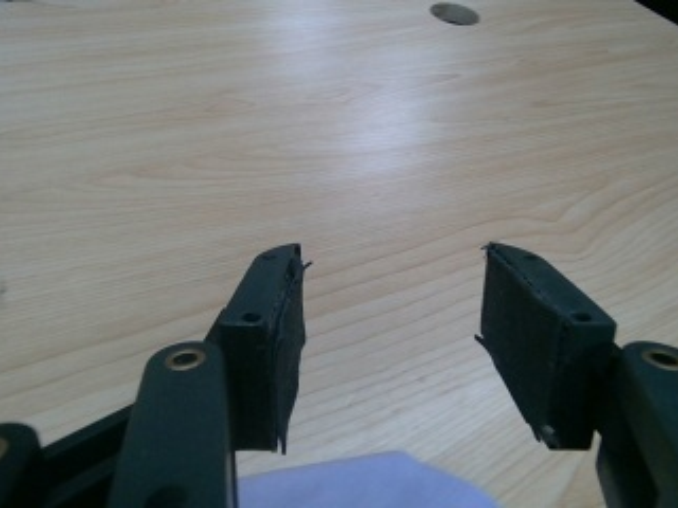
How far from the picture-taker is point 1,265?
212 millimetres

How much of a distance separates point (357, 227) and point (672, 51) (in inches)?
16.13

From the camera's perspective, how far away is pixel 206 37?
365mm

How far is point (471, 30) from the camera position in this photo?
0.42m

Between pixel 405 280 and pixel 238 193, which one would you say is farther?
pixel 238 193

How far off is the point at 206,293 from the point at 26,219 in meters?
0.10

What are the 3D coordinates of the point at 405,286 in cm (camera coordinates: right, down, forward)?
(3.3, 1.6, 22.7)

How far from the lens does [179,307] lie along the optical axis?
20.7 cm

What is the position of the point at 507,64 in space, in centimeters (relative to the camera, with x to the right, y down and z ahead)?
(14.3, -16.1, 38.7)

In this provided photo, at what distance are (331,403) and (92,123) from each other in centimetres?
22.6

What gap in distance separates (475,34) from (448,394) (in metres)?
0.35

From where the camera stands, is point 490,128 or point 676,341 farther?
point 490,128

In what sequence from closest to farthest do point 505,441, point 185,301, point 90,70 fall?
point 505,441 → point 185,301 → point 90,70

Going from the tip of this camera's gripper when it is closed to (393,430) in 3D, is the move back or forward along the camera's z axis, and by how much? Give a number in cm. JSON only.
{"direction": "forward", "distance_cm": 6.8}

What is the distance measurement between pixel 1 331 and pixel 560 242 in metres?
0.28

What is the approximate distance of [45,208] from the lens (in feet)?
0.78

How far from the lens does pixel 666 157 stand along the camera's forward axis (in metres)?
0.32

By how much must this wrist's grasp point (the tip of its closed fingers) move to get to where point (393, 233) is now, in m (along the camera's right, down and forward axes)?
(0.018, -0.018, 0.136)

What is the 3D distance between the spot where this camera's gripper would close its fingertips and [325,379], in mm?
93

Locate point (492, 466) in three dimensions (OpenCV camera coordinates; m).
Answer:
(0.059, 0.082, 0.176)

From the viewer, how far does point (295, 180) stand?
0.27 m

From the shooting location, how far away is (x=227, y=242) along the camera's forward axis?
23.4cm

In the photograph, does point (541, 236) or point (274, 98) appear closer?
point (541, 236)

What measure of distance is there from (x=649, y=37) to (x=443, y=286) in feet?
1.38

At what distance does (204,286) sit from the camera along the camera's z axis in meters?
0.22

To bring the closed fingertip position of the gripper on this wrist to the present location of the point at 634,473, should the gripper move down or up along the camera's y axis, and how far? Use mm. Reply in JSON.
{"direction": "down", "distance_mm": 23}

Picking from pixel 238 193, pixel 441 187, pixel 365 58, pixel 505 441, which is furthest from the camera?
pixel 365 58
